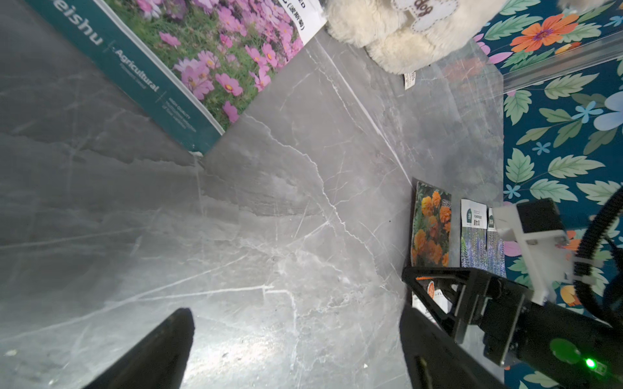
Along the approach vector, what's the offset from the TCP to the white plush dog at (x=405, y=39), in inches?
Roughly 7.6 inches.
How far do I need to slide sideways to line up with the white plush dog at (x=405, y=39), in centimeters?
About 10.2 centimeters to the right.
